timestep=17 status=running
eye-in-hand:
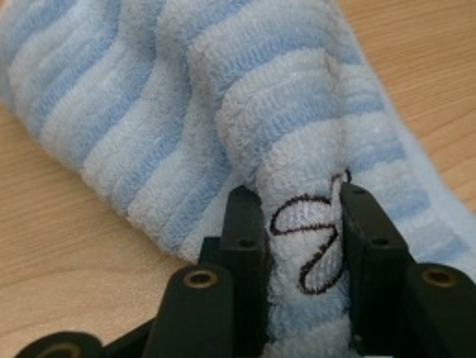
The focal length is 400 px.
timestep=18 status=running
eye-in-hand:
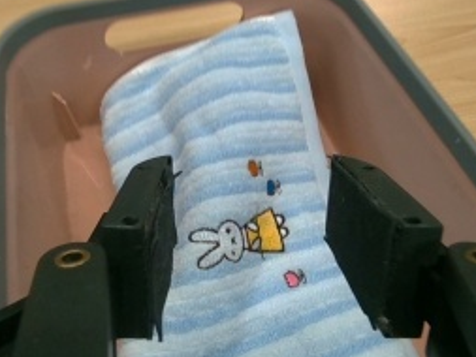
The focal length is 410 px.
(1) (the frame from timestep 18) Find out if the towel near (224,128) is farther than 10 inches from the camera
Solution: nope
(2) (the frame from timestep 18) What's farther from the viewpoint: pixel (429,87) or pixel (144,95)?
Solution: pixel (144,95)
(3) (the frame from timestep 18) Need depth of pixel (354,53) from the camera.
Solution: 9.0 inches
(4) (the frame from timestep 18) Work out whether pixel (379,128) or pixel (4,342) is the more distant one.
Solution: pixel (379,128)
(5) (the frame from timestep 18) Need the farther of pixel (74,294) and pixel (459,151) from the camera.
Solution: pixel (459,151)
